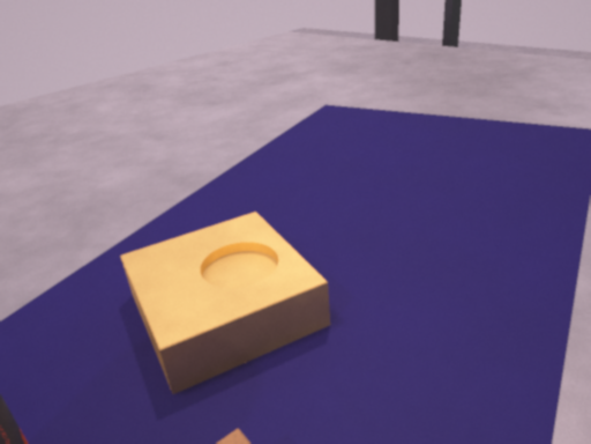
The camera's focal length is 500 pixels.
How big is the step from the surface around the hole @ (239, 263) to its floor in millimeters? 6 mm
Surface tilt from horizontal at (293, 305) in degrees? 90 degrees
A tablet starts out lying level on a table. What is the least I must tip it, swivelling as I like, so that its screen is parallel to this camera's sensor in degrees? 60 degrees
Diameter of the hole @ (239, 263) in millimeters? 41 mm
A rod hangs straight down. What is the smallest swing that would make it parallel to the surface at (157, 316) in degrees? 90 degrees
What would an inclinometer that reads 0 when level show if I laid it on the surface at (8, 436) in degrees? 90 degrees
